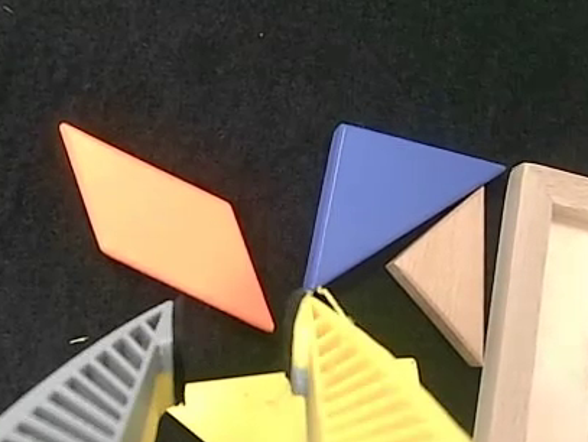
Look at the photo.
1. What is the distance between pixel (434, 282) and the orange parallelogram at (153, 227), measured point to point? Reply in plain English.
Roughly 74 millimetres in a straight line.
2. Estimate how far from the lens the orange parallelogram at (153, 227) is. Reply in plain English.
The depth is 167 millimetres.
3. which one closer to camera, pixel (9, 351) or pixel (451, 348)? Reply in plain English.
Pretty sure it's pixel (9, 351).
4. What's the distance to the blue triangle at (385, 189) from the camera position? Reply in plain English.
Close to 178 millimetres.
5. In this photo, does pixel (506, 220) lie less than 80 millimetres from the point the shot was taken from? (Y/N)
N.
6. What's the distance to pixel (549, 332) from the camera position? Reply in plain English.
It's 184 millimetres away.
